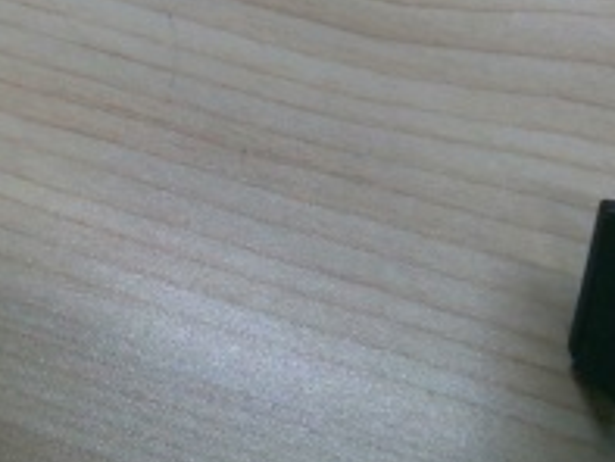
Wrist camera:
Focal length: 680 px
Prompt: How far back from the lens is the spot at (335, 123)? Use a full sentence.
Response: Relative to the camera, the spot at (335, 123) sits at a depth of 12 cm.

Prompt: What is the Euclidean distance between the spot at (604, 426) and the spot at (45, 429)? Reply in plain English.
Response: Straight-line distance, the spot at (604, 426) to the spot at (45, 429): 8 cm.

Prompt: What depth does the camera see the spot at (151, 154) at? Use a full sentence.
Response: In this image, the depth of the spot at (151, 154) is roughly 11 cm.

Prompt: Estimate the camera's range to the spot at (604, 426). Use a full sentence.
Response: The distance between the lens and the spot at (604, 426) is 11 cm.

Prompt: ok so the spot at (466, 113) and the spot at (201, 351), which one is further away from the camera in this shot
Use a full sentence.
Response: Measured from the camera, the farther of the spot at (466, 113) and the spot at (201, 351) is the spot at (466, 113).

Prompt: How far does the spot at (45, 429) lie from the point of view of this shot? Use a full sentence.
Response: The spot at (45, 429) appears at a camera distance of 10 cm.

Prompt: Distance of the spot at (341, 332) from the lens? Tell me briefly.
Response: The spot at (341, 332) is at a depth of 11 cm.

Prompt: distance the spot at (341, 332) and the spot at (201, 351)
Use a full sentence.
Response: The 3D distance between the spot at (341, 332) and the spot at (201, 351) comes to 2 cm.

